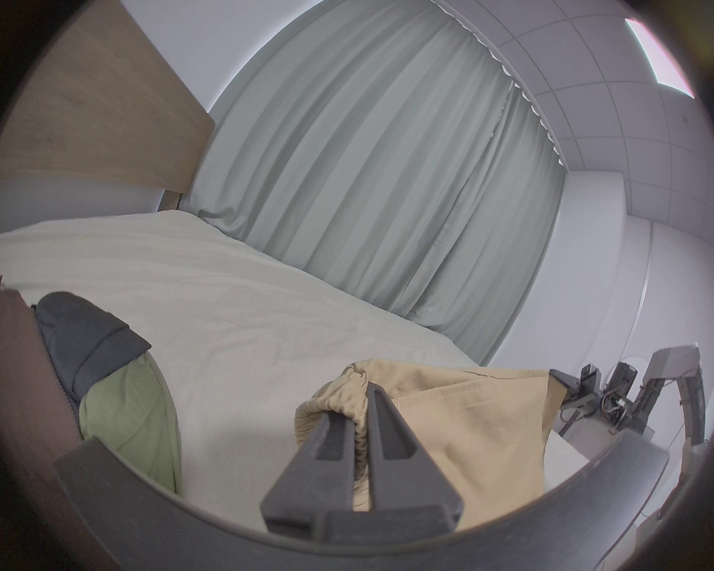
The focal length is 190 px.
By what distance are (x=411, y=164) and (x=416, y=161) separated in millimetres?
36

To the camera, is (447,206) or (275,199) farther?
(447,206)

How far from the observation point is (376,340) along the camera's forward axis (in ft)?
2.07

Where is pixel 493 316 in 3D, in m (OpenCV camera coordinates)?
(1.290, 0.282, 1.577)

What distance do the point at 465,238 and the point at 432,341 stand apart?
2.471 ft

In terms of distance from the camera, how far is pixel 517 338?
5.124 ft

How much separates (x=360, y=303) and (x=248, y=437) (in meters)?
0.91

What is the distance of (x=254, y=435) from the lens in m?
0.16

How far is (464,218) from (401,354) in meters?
1.03

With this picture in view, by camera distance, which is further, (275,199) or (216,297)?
(275,199)

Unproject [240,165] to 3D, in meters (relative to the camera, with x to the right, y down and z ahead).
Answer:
(-0.559, -0.578, 0.742)

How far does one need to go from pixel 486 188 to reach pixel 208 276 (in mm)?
1650

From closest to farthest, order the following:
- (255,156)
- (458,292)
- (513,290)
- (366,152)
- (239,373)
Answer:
(239,373) → (255,156) → (366,152) → (458,292) → (513,290)

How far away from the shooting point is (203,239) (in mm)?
566

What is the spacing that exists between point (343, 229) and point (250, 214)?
0.50 metres

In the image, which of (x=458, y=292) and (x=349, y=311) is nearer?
(x=349, y=311)

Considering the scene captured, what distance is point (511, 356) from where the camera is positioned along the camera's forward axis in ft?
5.11

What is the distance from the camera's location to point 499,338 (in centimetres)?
167.8

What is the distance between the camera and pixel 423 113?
88.7cm

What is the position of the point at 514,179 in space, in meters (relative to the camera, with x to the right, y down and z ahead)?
(1.318, -0.893, 1.195)

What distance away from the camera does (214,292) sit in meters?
0.35

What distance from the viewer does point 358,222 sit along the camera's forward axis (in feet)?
3.35

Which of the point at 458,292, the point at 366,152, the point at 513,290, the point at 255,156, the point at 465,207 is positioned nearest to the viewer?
the point at 255,156
